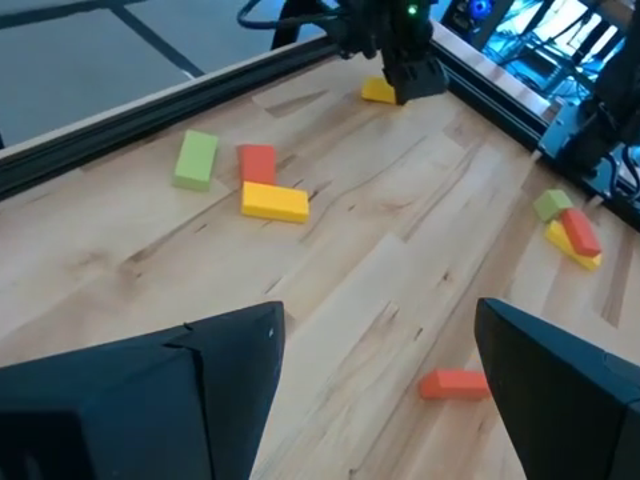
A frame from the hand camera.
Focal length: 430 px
With the origin at the green block at (194, 167) and x increasing to the left in the image, is the red block at (575, 222)'s x coordinate negative or positive?
Answer: Negative
If the image were flipped so that up becomes down, which side of the green block at (194, 167) would the red block at (575, 222) be on, left or right?
Answer: Right
